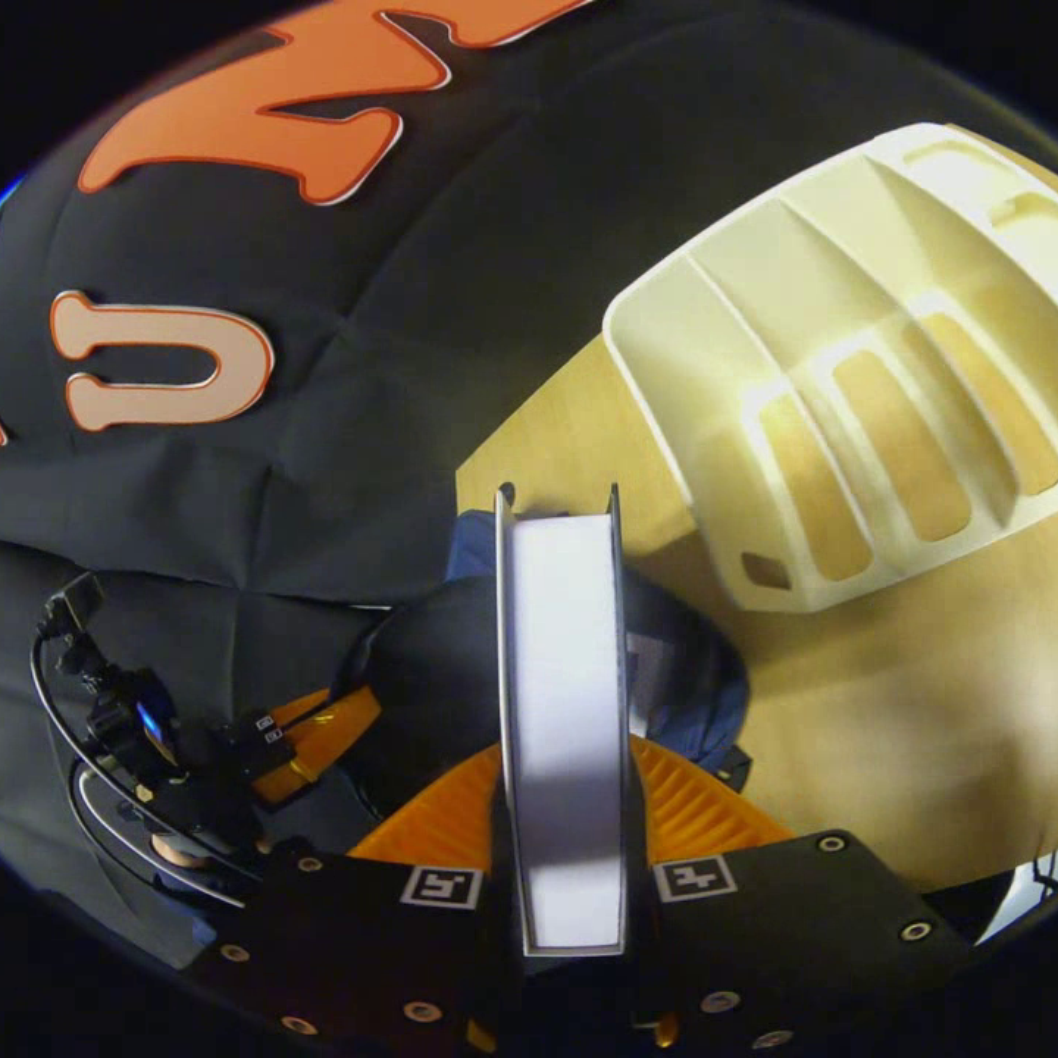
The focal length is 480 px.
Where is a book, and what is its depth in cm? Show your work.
Location: (563, 706)
Endpoints: (502, 729), (628, 722)
Size in the image = sqrt((628 - 502)^2 + (729 - 722)^2) = 126 px
Real size: about 3.1 cm
Depth = focal length * real size / size in the image = 480 * 3.1 / 126 = 11.8 cm
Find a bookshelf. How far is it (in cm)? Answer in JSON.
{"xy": [897, 368], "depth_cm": 28.0}
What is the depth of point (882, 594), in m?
0.31
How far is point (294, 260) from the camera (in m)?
0.30
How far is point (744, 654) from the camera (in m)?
0.40
